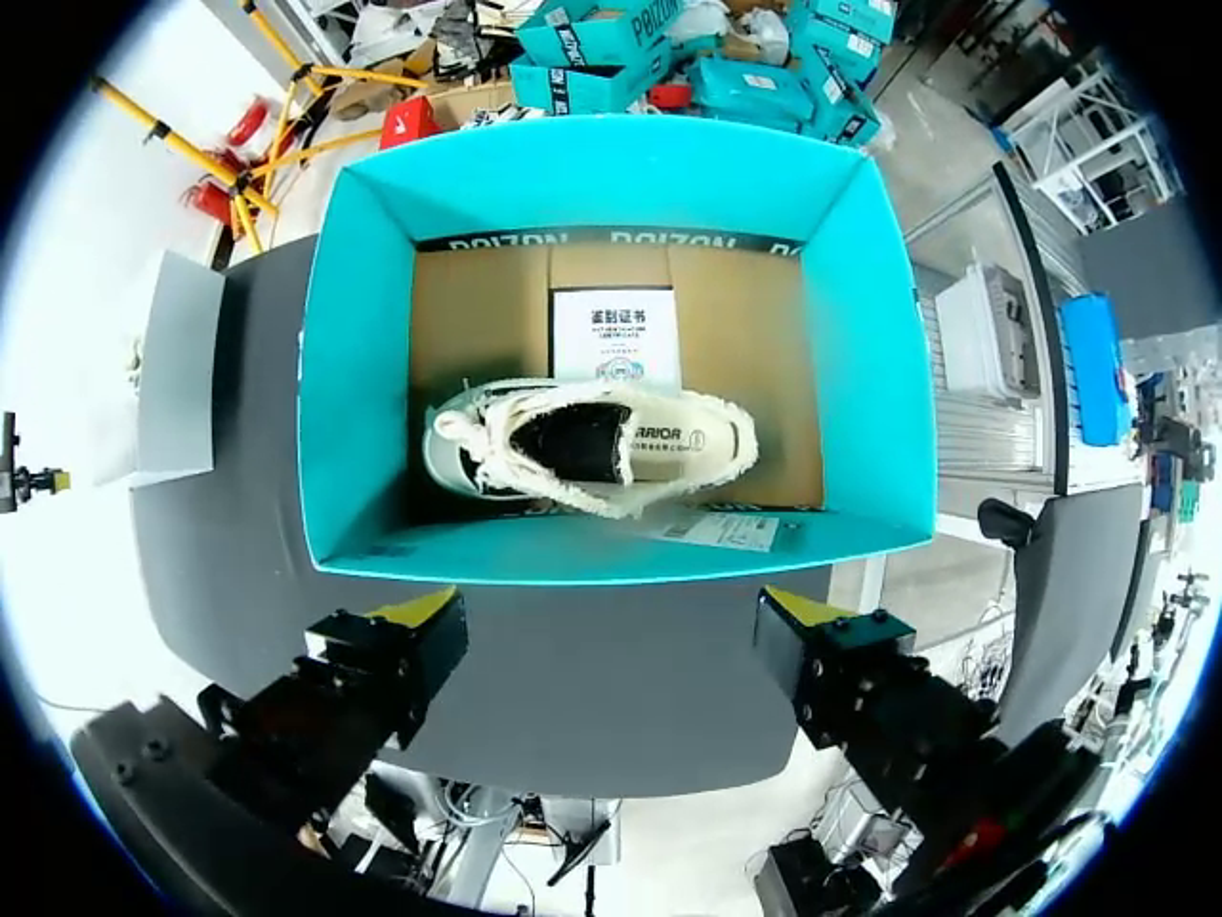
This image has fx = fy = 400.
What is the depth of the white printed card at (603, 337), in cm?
35.8
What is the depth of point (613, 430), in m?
0.27
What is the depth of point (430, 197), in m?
0.26
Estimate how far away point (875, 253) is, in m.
0.23
